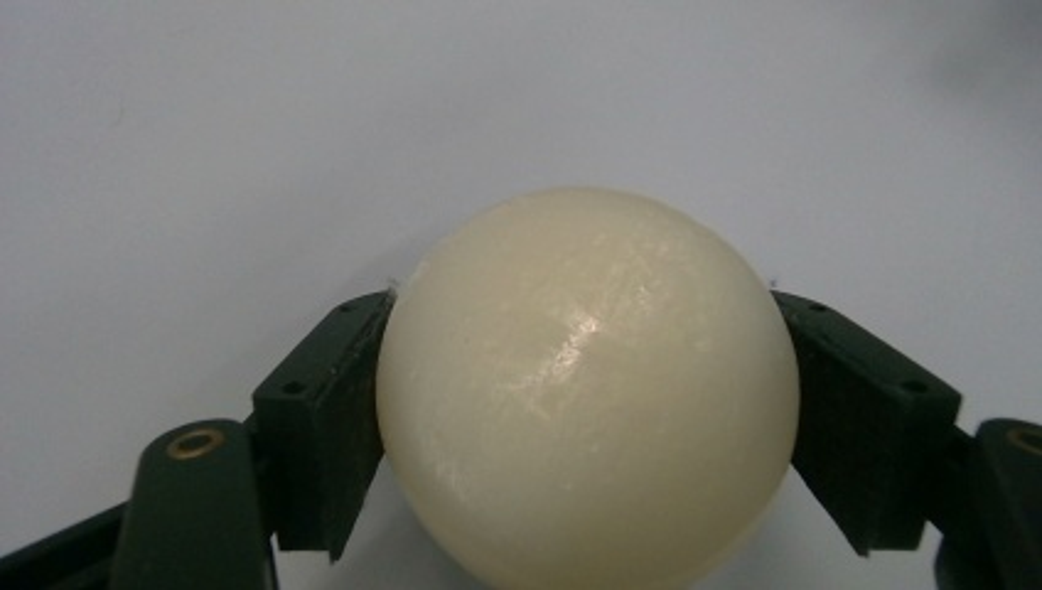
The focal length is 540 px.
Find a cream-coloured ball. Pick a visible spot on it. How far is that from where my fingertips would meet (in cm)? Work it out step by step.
Where the fingertips would meet: pixel (566, 330), depth: about 11.4 cm
Cream-coloured ball: pixel (588, 389), depth: about 7.0 cm
Ahead = object depth - fingertip depth = 7.0 - 11.4 = -4.4 cm
Right of the fingertips: about -0.1 cm
Down from the fingertips: about 0.5 cm
Total distance = sqrt(ahead^2 + right^2 + down^2) = sqrt((-4.4)^2 + (-0.1)^2 + 0.5^2) = 4.4 cm
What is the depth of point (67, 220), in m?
0.14
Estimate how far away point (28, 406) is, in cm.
11.6
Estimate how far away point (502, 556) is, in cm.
6.7
